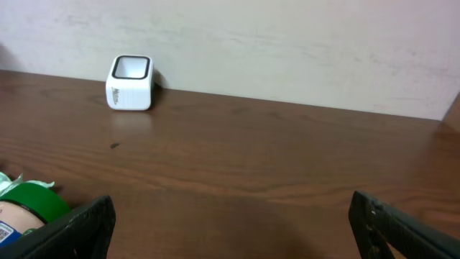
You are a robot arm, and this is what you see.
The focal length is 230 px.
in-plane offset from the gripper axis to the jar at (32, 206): Left by 0.175 m / down by 0.077 m.
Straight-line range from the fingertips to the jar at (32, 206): 0.209 m.
